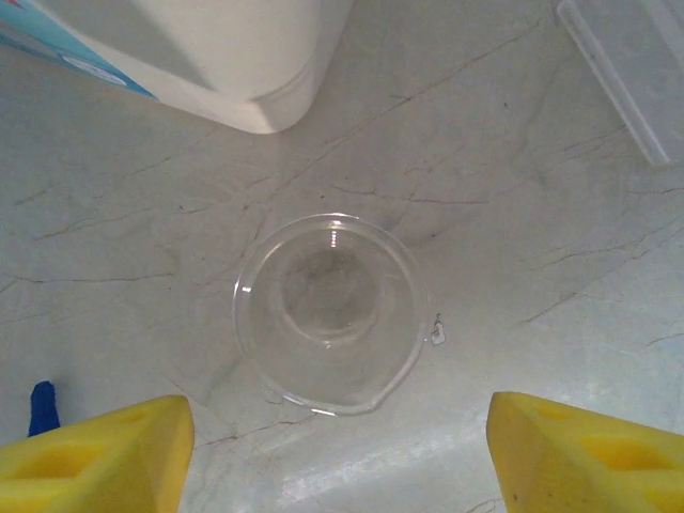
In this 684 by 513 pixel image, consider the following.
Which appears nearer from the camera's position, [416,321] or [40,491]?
[40,491]

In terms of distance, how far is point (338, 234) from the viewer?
0.163 meters

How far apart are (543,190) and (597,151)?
27 mm

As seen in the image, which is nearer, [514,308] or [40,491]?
[40,491]

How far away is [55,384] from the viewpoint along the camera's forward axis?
0.525ft

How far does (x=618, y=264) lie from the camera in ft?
0.541

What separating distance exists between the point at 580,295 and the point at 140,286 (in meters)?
0.172

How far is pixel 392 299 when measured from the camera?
16.3 centimetres

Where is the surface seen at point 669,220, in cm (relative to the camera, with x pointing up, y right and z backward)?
(1.5, 13.3, -16.5)

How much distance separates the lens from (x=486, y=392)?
16.3 centimetres

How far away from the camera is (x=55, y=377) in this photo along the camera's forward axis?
0.525 feet

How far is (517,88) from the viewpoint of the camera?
165mm

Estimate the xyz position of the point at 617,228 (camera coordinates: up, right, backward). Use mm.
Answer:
(12, 112, -165)

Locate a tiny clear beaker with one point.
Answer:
(326, 312)

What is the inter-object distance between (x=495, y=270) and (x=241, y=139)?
4.39 inches

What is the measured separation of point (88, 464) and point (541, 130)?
17.7 cm

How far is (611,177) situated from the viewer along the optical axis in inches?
6.50
